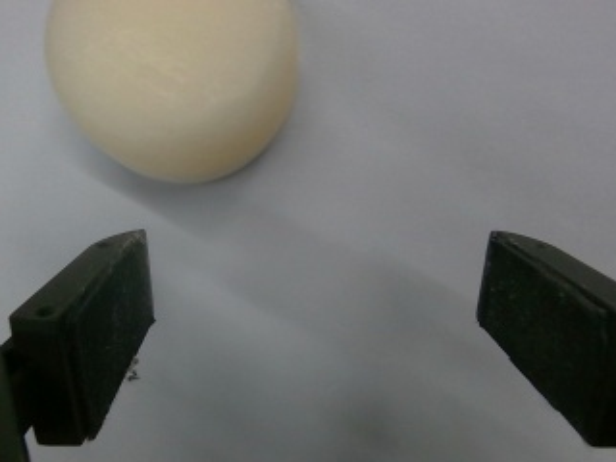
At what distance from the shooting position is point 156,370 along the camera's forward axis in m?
0.122

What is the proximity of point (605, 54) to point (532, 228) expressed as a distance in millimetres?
61

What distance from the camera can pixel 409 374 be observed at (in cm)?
12.2

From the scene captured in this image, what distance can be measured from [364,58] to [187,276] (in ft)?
0.292

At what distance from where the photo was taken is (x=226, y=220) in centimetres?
12.8

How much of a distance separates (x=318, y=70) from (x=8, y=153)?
0.344 ft

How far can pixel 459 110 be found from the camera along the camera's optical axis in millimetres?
134

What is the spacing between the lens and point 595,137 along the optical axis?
0.133 meters

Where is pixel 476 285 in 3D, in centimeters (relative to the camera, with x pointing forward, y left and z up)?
(12.7, -5.0, -1.6)

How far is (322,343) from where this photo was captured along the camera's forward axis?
123 millimetres

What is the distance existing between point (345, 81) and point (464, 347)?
89 millimetres

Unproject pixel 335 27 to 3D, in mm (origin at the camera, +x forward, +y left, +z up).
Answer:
(137, -9, 67)

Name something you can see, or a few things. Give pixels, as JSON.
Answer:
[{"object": "ball", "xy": [172, 85]}]

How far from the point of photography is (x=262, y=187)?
129 millimetres

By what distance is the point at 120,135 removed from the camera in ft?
0.332
